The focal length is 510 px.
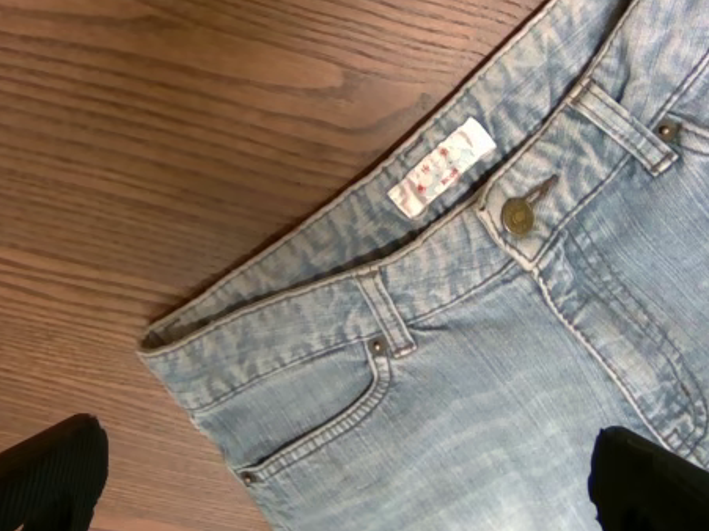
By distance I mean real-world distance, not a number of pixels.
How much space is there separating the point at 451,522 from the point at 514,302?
154mm

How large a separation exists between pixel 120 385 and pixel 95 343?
2.8cm

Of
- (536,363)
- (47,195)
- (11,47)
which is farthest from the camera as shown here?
(536,363)

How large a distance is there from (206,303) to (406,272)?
0.103 m

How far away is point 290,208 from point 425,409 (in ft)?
0.449

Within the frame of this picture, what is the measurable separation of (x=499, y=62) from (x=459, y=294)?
11.2cm

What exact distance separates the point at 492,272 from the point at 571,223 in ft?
0.147

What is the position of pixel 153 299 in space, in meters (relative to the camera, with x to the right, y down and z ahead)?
(-0.102, 0.017, 0.258)

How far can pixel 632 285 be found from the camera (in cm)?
26.4

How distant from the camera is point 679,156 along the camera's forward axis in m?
0.240

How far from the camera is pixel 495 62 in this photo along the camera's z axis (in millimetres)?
223

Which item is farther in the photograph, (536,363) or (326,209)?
(536,363)

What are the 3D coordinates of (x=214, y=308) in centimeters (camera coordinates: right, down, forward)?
(-7.2, 2.2, 26.2)

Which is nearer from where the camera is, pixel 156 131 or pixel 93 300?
pixel 156 131

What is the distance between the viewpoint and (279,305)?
26.2 centimetres

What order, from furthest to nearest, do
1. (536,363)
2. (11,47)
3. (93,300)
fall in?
1. (536,363)
2. (93,300)
3. (11,47)

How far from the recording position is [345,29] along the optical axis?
21.6 centimetres

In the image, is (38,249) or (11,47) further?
(38,249)

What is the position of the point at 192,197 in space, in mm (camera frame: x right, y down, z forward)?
(-76, -32, 240)

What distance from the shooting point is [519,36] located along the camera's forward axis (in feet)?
0.719

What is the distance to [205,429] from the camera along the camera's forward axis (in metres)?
0.289

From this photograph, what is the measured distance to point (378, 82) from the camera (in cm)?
22.4

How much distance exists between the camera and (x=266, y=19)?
0.214m
